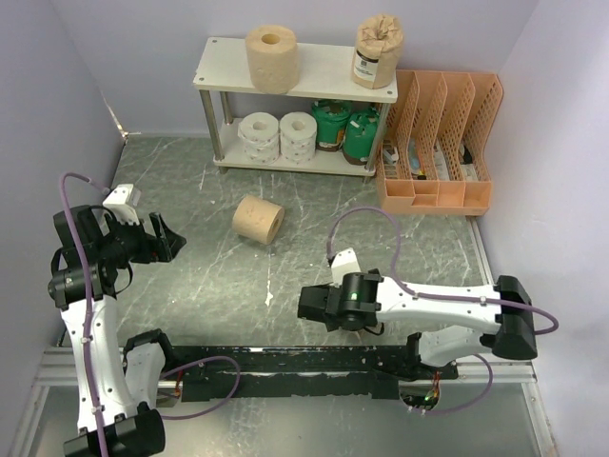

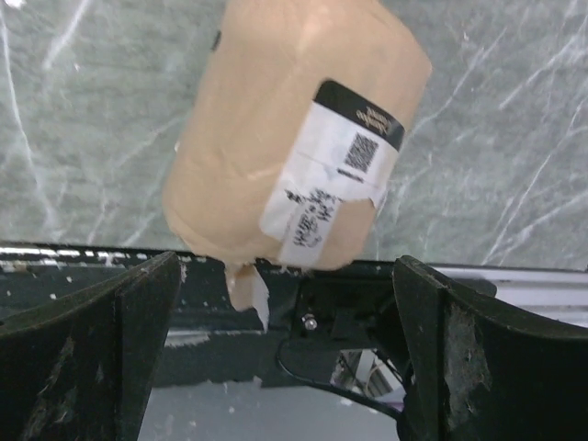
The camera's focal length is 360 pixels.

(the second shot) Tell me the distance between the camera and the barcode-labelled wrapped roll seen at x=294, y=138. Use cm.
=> Approx. 14.3 cm.
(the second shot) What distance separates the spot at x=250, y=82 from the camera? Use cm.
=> Approx. 14.0 cm.
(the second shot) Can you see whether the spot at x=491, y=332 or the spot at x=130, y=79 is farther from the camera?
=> The spot at x=130, y=79.
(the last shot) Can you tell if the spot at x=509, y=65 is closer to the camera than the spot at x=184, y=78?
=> Nope.
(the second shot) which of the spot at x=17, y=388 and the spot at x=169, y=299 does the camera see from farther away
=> The spot at x=169, y=299.
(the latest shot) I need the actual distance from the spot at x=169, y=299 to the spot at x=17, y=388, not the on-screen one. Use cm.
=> Approx. 7.2 cm.
